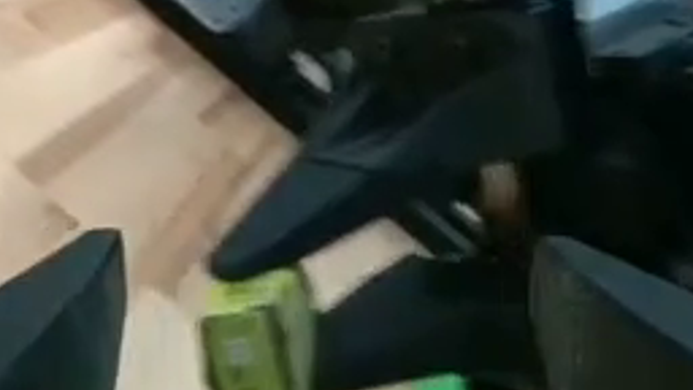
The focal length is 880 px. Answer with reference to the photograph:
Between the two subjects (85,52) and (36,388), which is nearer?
(36,388)

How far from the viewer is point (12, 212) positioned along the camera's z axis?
1.322 ft

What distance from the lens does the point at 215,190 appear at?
1.830 feet

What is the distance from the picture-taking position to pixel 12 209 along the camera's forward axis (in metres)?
0.404

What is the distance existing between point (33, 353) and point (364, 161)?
139 millimetres

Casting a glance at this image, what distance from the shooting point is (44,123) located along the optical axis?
1.561ft

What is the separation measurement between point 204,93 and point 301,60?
0.332ft

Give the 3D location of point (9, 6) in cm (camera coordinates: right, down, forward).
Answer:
(-21.8, -12.1, 54.1)

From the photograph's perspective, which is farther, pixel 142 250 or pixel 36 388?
pixel 142 250

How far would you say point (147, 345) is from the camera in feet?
1.329

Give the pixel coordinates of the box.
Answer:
[258, 361]

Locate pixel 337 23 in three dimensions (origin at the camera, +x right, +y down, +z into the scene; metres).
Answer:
(-0.008, -0.130, 0.657)

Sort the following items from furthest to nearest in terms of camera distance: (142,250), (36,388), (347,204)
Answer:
(142,250) > (347,204) > (36,388)

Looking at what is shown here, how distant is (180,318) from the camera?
0.438 m

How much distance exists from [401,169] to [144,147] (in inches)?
13.94

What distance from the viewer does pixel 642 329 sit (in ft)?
0.281

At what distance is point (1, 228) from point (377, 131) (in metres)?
0.244

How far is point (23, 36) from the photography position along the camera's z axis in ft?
1.718
